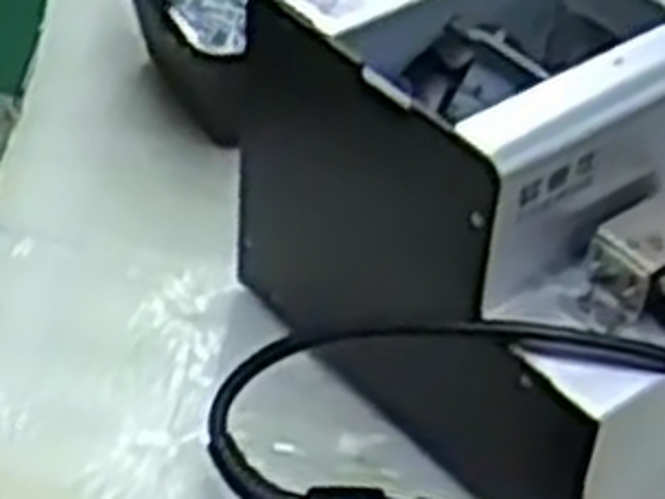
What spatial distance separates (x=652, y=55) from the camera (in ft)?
1.78

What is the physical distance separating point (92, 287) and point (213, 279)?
48mm

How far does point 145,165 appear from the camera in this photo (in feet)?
2.38

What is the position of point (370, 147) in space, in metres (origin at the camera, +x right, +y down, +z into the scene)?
(0.013, -0.034, 0.542)

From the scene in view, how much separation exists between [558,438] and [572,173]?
0.278 feet

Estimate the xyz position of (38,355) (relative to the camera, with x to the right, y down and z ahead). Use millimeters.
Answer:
(-112, 40, 621)

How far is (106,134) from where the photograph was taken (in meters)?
0.74

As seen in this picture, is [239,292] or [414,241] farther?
[239,292]

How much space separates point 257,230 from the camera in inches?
24.91

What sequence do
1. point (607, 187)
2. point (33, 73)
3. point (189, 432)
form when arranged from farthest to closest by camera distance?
point (33, 73), point (189, 432), point (607, 187)

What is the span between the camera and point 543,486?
0.55 metres

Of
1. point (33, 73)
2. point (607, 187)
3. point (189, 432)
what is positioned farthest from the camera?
point (33, 73)

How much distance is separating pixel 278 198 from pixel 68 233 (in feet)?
0.35

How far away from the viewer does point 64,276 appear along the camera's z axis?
65.2 centimetres

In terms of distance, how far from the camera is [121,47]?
2.548 ft

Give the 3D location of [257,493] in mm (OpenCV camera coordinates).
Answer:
(-25, 79, 533)

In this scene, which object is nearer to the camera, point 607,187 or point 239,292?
point 607,187

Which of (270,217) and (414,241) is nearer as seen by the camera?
(414,241)

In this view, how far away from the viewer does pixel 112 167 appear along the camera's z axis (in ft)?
2.36

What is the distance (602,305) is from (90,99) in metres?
0.31

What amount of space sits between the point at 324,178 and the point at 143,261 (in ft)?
0.39

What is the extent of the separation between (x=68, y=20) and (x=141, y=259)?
0.577 ft

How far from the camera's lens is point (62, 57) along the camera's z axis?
2.567 ft
